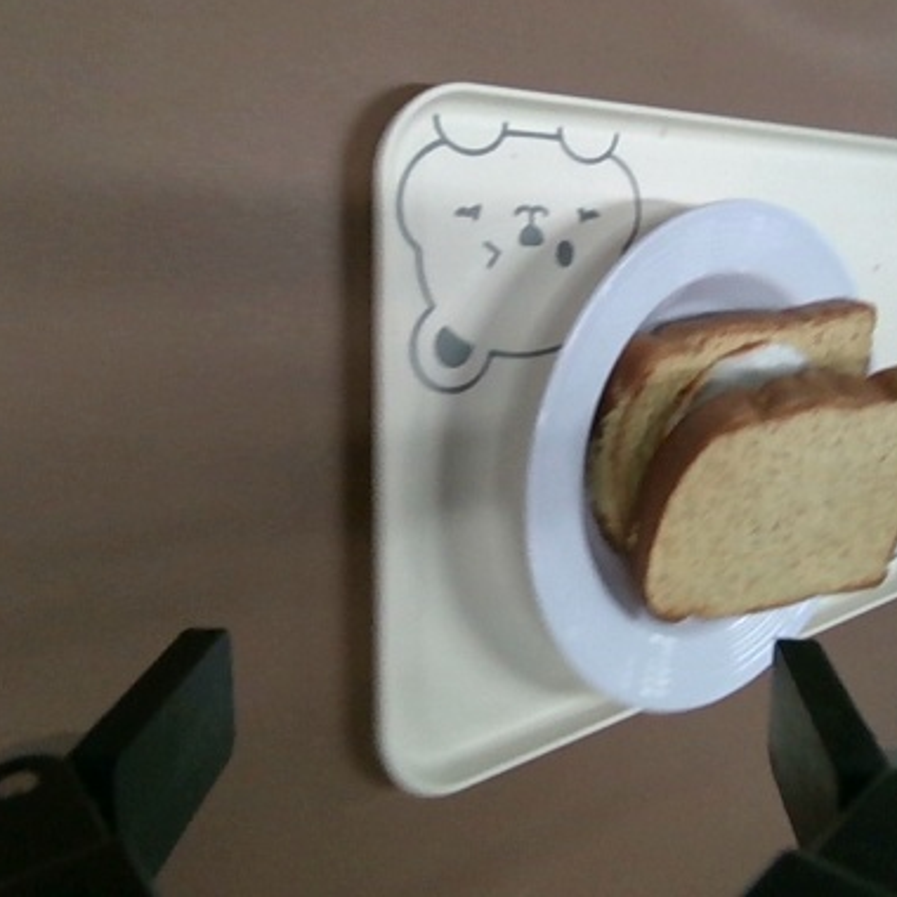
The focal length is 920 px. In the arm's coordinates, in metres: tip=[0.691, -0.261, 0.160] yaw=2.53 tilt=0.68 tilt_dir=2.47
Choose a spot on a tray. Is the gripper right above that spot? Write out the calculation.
Tray: pixel (485, 636)
Going straight down, the gripper lands at: (208, 492)
Gap right in the image ≈ 0.105 m
Gap up in the image ≈ -0.080 m
Image right, in the arm's axes = (cos(yaw), sin(yaw)) = (cos(2.53), sin(2.53)) = (-0.819, 0.574)
Image up, in the arm's axes = (-sin(yaw), cos(yaw)) = (-0.574, -0.819)
Move = gap right · image right + gap up · image up = 0.105 · (-0.819, 0.574) + (-0.080) · (-0.574, -0.819) = (-0.040, 0.126) m
New position = tip + move = (0.691, -0.261) + (-0.040, 0.126) = (0.651, -0.135) m
Length of the move = √((-0.040)² + 0.126²) = 0.132 m
Lined up (within 0.02 m)? 0.132 ≥ 0.02, so no
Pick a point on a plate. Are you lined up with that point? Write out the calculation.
Plate: pixel (577, 544)
Going straight down, the gripper lands at: (208, 492)
Gap right in the image ≈ 0.129 m
Gap up in the image ≈ -0.040 m
Image right, in the arm's axes = (cos(yaw), sin(yaw)) = (cos(2.53), sin(2.53)) = (-0.819, 0.574)
Image up, in the arm's axes = (-sin(yaw), cos(yaw)) = (-0.574, -0.819)
Move = gap right · image right + gap up · image up = 0.129 · (-0.819, 0.574) + (-0.040) · (-0.574, -0.819) = (-0.083, 0.107) m
New position = tip + move = (0.691, -0.261) + (-0.083, 0.107) = (0.608, -0.154) m
Length of the move = √((-0.083)² + 0.107²) = 0.135 m
Lined up (within 0.02 m)? 0.135 ≥ 0.02, so no
